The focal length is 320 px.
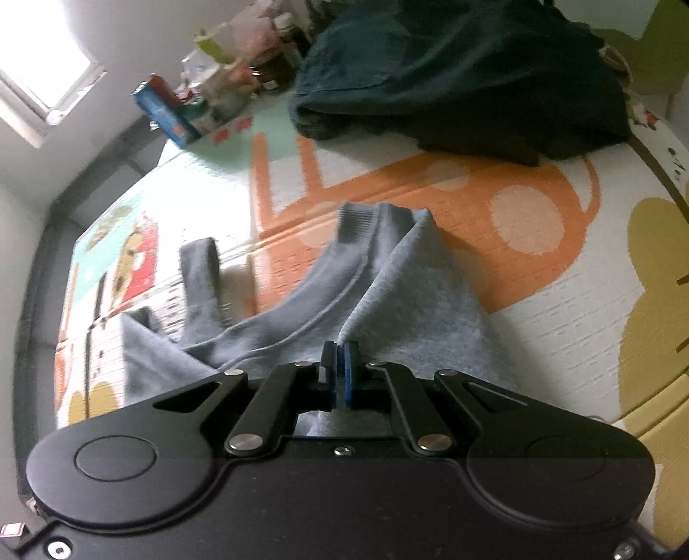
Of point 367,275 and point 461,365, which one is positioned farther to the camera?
point 367,275

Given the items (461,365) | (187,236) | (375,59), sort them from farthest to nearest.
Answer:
1. (187,236)
2. (375,59)
3. (461,365)

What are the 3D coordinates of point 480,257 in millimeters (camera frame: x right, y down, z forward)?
(122, -18, 259)

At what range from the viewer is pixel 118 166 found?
119.0 cm

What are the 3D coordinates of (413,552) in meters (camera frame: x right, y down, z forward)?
(0.010, 0.037, 0.031)

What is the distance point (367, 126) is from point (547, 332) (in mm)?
303

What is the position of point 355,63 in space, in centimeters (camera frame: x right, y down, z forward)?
(2.1, -24.5, 31.1)

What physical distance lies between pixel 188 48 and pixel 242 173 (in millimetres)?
918

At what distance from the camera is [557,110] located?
23.3cm

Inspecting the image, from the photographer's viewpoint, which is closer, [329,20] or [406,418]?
[406,418]

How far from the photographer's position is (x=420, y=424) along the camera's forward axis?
0.205 feet

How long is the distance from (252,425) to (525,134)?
327 millimetres

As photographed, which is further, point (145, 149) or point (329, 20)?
point (145, 149)

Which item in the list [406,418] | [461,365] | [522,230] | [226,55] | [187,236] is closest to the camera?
[406,418]

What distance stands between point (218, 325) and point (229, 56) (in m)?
0.550

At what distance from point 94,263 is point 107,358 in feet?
0.863

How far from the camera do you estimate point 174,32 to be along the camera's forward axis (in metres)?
0.808

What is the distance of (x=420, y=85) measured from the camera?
0.270 meters

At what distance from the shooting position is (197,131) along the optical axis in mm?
521

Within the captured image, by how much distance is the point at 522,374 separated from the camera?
21.2 cm

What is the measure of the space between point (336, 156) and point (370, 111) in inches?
3.56

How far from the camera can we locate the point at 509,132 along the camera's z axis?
260mm

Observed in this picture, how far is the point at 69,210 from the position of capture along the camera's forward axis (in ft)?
4.202
